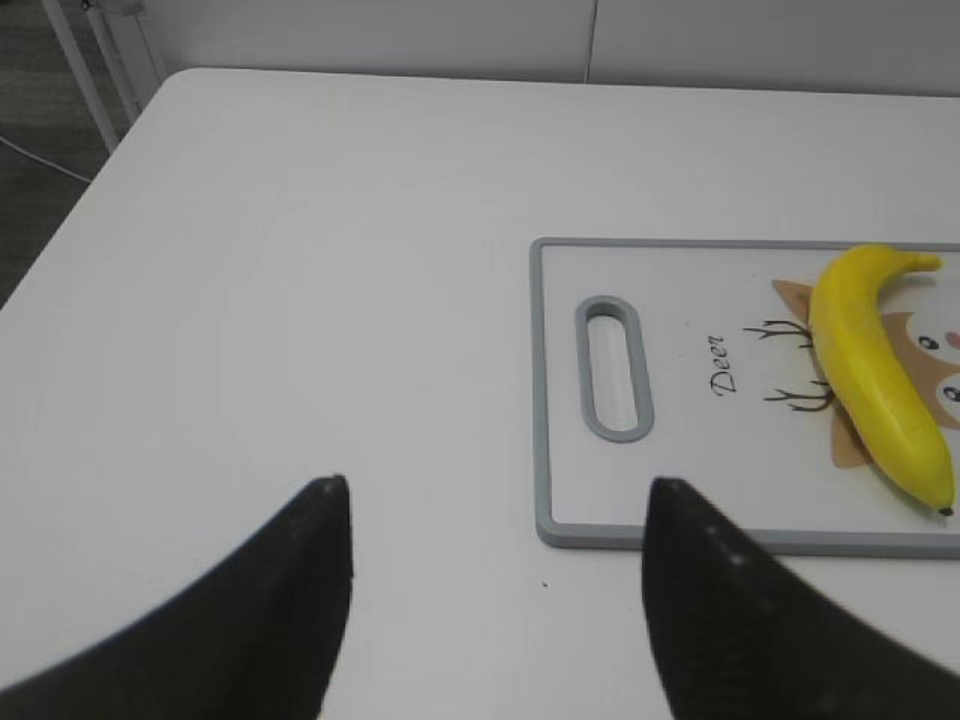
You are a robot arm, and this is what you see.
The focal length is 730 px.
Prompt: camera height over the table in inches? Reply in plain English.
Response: It's 13.8 in up.

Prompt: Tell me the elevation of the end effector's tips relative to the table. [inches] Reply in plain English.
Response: The drop is 9.4 in.

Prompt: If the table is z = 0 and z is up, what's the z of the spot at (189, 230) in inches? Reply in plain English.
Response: Its height is 0.0 in.

